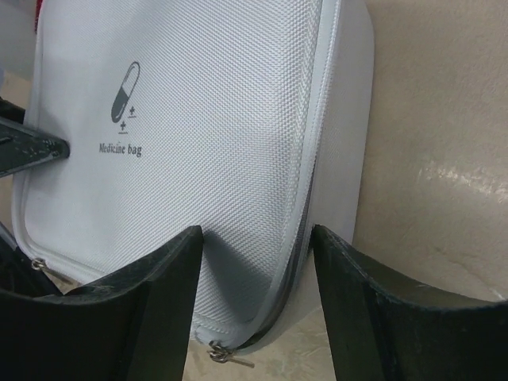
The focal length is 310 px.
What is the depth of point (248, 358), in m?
0.238
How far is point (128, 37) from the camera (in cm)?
18.7
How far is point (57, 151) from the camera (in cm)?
22.7
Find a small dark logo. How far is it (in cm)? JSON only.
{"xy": [131, 77], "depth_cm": 18.2}
